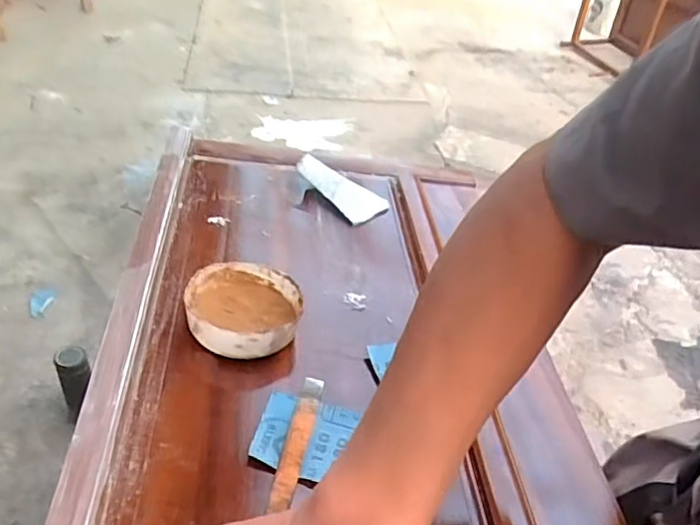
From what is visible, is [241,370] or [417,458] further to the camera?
[241,370]

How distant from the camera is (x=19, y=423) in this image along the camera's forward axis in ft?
5.193

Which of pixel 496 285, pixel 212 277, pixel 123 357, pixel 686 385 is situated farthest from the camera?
pixel 686 385

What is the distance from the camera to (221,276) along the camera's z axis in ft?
1.857

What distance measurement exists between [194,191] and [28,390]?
1253mm

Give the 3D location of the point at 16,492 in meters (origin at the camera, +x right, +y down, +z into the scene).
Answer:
(-0.795, 0.548, 1.415)

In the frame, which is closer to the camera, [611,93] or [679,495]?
[611,93]

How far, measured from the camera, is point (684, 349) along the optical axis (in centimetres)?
204.1

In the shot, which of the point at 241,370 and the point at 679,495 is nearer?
the point at 679,495

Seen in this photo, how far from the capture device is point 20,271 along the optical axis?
2.164m

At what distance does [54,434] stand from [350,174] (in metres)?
1.218

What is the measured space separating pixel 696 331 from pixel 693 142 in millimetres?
2141

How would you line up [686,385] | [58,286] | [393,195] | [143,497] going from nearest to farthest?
1. [143,497]
2. [393,195]
3. [686,385]
4. [58,286]

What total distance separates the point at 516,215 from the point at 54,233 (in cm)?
243.7

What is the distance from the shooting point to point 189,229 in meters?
0.675

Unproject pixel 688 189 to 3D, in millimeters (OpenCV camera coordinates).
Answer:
(157, -34, 276)

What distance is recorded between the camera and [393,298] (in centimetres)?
61.7

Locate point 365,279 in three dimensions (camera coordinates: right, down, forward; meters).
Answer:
(0.016, 0.018, 0.642)

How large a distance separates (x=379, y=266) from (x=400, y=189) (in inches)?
7.05

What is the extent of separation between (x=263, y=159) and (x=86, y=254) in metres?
1.702

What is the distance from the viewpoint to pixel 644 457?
0.508 metres

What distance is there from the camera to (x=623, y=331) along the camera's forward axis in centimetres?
210.4

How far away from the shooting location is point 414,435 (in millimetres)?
307
